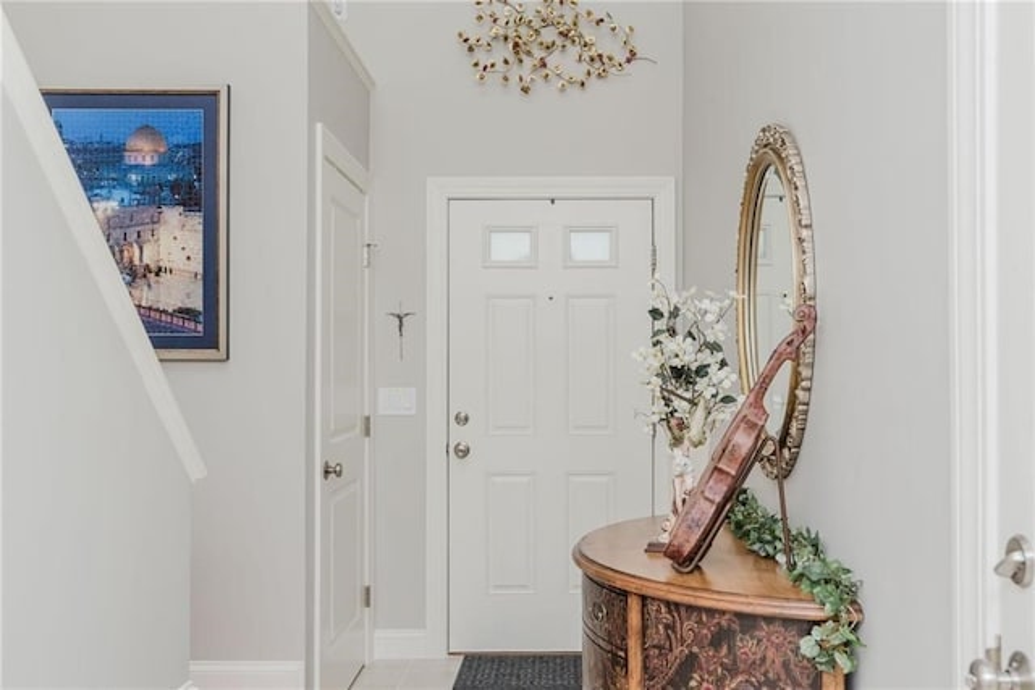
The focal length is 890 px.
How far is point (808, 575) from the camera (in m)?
1.604
